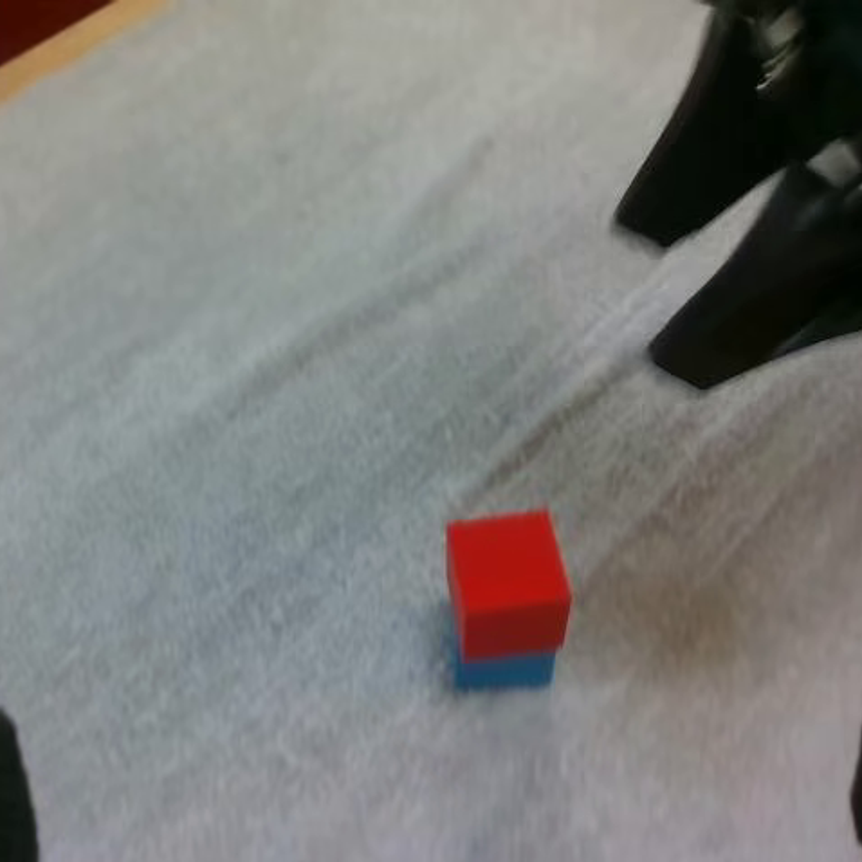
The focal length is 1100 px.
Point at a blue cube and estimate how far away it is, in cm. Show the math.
Position in the image: (502, 669)
Edges: (455, 664), (552, 677)
Size in pixels = √((552 − 455)² + (677 − 664)²) = 98 px
Physical size ≈ 3.8 cm
Distance = focal length × physical size ÷ size in pixels = 1100 × 3.8 ÷ 98 = 42.7 cm
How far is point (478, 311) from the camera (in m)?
0.546
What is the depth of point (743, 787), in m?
0.393
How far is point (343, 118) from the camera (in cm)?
65.1
